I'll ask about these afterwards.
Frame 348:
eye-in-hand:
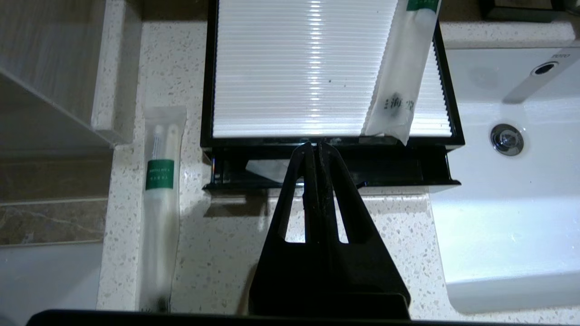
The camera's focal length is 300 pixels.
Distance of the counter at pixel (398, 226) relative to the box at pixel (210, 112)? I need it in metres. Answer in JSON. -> {"estimate_m": 0.205}
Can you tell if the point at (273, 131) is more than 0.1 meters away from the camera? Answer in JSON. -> {"estimate": true}
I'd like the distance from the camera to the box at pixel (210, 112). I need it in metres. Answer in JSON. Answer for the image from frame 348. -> {"estimate_m": 0.234}
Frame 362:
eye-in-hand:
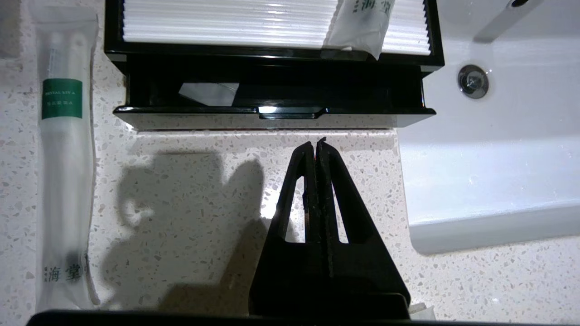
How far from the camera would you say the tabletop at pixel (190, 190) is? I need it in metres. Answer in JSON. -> {"estimate_m": 0.226}
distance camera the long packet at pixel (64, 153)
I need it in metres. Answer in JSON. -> {"estimate_m": 0.196}
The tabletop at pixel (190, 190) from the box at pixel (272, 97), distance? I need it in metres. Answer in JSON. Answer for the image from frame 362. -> {"estimate_m": 0.097}
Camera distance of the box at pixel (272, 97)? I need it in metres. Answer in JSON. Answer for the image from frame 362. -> {"estimate_m": 0.233}
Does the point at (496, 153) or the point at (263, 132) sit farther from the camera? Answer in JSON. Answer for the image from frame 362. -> {"estimate": "point at (496, 153)"}
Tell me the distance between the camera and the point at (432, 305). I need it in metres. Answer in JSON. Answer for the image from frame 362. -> {"estimate_m": 0.248}
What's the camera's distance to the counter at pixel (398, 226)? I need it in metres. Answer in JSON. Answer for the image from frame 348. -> {"estimate_m": 0.287}
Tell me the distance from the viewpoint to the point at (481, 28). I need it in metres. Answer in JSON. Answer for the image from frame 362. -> {"estimate_m": 0.430}
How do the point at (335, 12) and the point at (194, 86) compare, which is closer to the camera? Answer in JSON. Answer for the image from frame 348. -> {"estimate": "point at (335, 12)"}
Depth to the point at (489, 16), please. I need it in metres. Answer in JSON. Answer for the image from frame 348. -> {"estimate_m": 0.363}
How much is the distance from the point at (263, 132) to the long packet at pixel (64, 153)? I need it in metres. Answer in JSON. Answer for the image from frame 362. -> {"estimate_m": 0.140}
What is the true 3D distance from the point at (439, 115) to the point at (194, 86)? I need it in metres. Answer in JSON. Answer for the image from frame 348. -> {"estimate_m": 0.243}
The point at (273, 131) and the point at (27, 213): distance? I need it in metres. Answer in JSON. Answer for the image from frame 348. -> {"estimate_m": 0.538}
